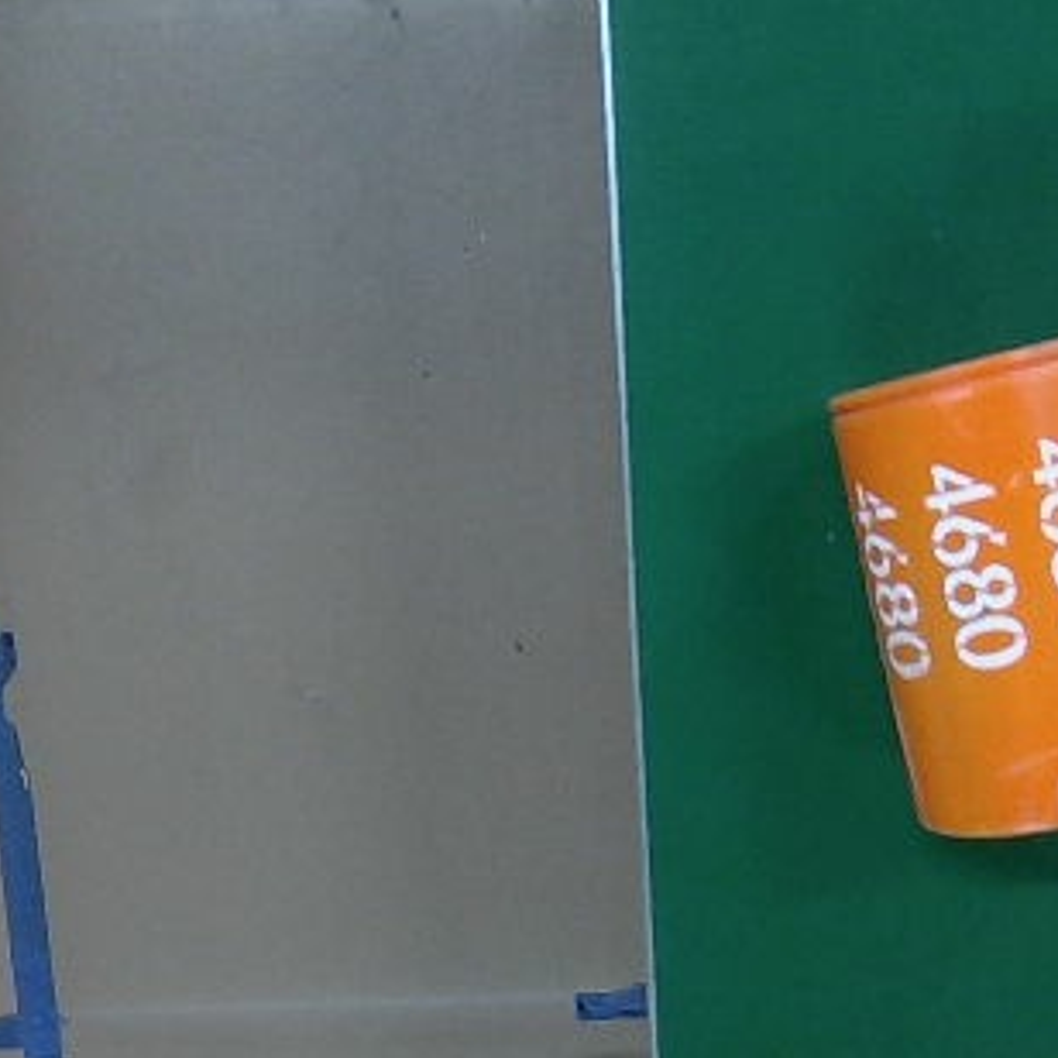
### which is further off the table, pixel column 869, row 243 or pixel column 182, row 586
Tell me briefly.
It's pixel column 869, row 243.

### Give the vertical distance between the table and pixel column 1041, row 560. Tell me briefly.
It's 9.6 cm up.

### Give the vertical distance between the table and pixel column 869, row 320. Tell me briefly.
It's 7.2 cm up.

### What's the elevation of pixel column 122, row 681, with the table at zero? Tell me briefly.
It's 0.0 cm up.

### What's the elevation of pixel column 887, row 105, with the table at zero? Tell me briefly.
It's 7.2 cm up.

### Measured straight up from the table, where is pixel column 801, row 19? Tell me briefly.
It's 7.2 cm up.

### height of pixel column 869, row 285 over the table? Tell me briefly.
It's 7.2 cm up.

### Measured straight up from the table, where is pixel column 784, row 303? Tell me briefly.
It's 7.2 cm up.

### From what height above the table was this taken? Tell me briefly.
It's 37.6 cm up.

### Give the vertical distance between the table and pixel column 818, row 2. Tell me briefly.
Its height is 7.2 cm.

